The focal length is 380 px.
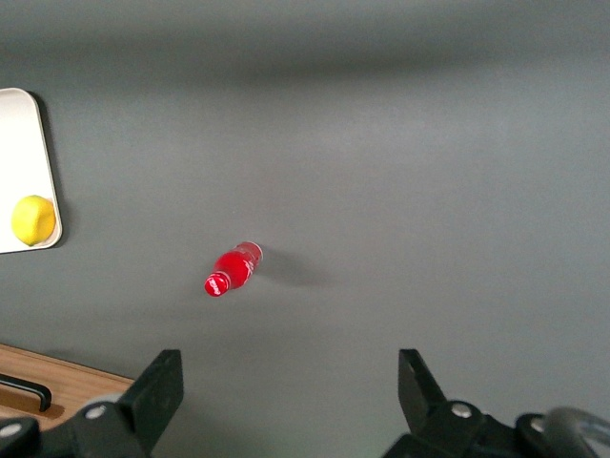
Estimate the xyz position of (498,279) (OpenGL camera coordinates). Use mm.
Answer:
(312, -88, -630)

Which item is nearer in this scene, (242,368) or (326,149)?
(326,149)

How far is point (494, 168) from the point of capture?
23.69 inches

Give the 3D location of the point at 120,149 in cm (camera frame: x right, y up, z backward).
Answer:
(-31.0, 12.5, -62.0)

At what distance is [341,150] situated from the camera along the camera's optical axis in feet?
2.00

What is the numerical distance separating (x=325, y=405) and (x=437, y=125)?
514mm

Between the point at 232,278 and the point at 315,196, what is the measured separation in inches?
8.16

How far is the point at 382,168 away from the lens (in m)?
0.61

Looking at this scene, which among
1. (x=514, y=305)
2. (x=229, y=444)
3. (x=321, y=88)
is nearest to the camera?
(x=321, y=88)

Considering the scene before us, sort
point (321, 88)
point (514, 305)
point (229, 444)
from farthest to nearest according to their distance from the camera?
point (229, 444)
point (514, 305)
point (321, 88)

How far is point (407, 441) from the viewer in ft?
0.29

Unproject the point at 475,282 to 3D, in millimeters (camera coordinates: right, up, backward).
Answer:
(274, -95, -632)

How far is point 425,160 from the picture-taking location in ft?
1.98

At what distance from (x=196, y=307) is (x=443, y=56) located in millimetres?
570

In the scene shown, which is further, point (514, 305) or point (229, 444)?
point (229, 444)

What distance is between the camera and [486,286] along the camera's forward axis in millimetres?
633

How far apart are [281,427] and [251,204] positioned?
40.7 cm

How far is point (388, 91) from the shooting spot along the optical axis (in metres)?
0.59

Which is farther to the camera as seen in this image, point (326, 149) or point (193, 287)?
point (193, 287)

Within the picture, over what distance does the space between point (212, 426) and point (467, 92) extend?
0.72m

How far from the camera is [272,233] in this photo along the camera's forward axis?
632 millimetres

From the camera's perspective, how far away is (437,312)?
644mm

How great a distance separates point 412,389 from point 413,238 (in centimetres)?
52.2
